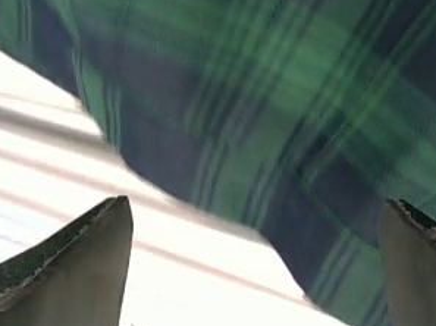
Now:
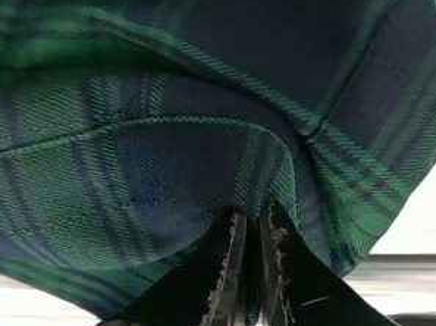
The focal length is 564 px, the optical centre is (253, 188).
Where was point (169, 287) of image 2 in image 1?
on the gripper
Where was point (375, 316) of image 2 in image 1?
on the gripper
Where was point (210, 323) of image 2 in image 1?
on the gripper
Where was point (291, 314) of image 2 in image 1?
on the gripper
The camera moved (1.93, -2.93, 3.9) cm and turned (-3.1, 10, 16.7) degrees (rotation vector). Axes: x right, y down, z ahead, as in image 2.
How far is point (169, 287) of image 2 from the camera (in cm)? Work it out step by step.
In image 1: it moves with the camera, so can't triangulate
Depth by eye ≈ 10.3 cm
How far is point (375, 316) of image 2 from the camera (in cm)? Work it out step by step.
In image 1: it moves with the camera, so can't triangulate
Depth by eye ≈ 8.6 cm
